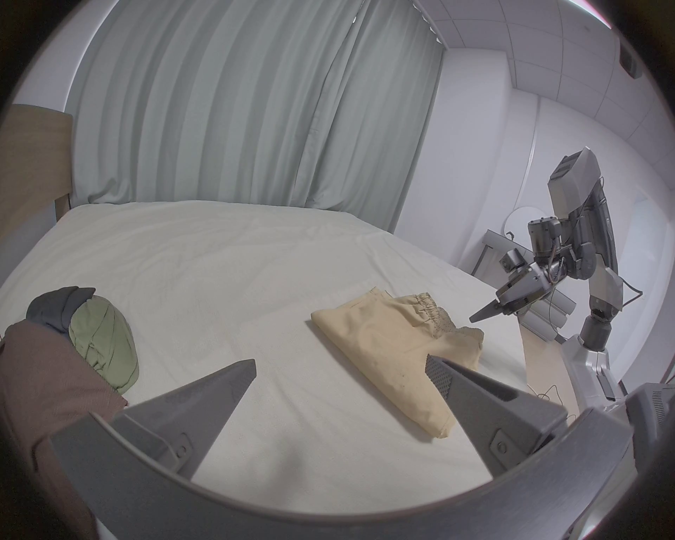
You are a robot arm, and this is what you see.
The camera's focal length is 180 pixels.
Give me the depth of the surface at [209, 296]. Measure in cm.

Approximately 28.2cm

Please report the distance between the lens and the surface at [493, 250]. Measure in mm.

Approximately 1821mm

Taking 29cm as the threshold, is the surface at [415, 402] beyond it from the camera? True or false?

False

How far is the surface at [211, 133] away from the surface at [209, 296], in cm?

Approximately 99.7cm

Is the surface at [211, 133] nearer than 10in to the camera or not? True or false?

False

